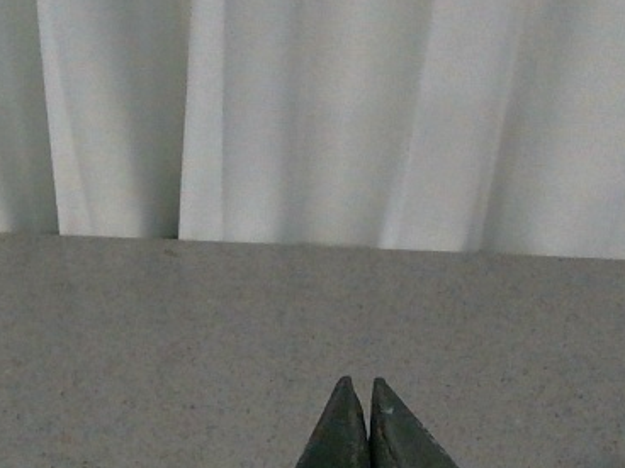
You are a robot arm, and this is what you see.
### What distance is the point at (481, 270) from the camera at?
64.7 cm

### Estimate how far from the lens the point at (549, 399) is.
49.2 cm

### Does the point at (16, 445) or the point at (483, 14) sit farther from the camera?
The point at (483, 14)

### Kindly provide the distance between the point at (549, 399) and the point at (593, 287).
17.6 cm

### How far does the point at (182, 341) lie from the point of view of this shot?
53.1 cm

### What's the distance to the point at (593, 287) from the camera position?
62.8 cm

### Say the depth of the point at (87, 165).
62.4 cm

### Roughly how far is the point at (483, 14) from the point at (87, 165) in the actual scene?
37.0 cm

